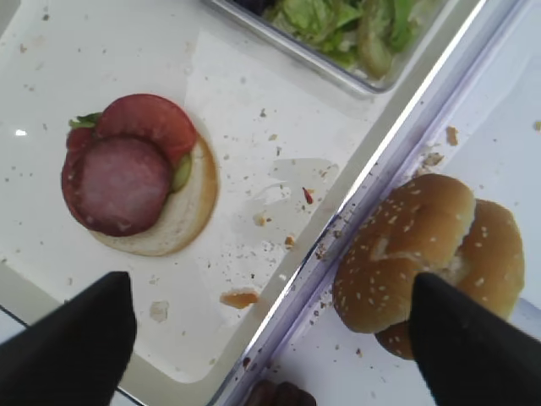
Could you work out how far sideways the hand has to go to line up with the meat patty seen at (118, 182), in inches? 3.3 left
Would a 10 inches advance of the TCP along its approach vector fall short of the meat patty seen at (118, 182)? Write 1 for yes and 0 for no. 0
